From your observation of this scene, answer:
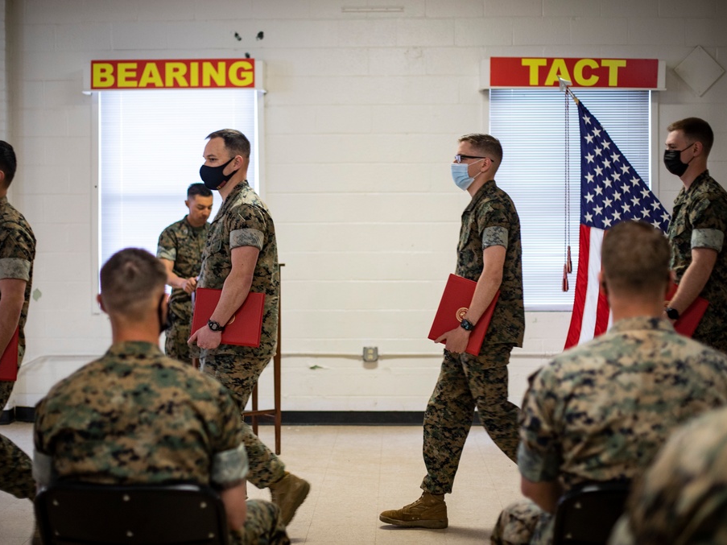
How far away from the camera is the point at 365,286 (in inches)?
226

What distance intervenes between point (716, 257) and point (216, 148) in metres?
2.13

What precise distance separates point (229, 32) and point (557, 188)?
2.57 metres

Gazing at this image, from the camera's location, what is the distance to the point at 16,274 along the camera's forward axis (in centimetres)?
294

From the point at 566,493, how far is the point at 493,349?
1.66 m

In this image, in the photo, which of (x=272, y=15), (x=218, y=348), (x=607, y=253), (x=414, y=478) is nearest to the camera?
(x=607, y=253)

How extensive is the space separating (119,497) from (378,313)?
4164mm

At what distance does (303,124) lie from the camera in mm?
5708

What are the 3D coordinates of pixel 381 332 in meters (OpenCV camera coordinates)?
(0.13, 0.43, 5.75)

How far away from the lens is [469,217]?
3465 millimetres

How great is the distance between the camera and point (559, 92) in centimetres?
565

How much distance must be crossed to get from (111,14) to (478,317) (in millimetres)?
3890

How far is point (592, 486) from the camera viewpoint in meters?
1.62

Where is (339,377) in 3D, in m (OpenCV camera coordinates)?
(-0.17, 0.75, 5.77)

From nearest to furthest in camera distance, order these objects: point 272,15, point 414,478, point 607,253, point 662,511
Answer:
point 662,511 < point 607,253 < point 414,478 < point 272,15

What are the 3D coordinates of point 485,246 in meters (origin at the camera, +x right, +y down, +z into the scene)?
(0.50, -0.11, 3.36)

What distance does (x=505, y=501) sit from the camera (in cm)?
387

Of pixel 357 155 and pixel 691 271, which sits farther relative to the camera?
pixel 357 155

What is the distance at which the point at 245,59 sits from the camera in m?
5.60

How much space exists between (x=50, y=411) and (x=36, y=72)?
15.3ft

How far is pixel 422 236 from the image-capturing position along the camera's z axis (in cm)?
571

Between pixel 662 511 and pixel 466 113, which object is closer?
pixel 662 511

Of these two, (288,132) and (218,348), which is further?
(288,132)
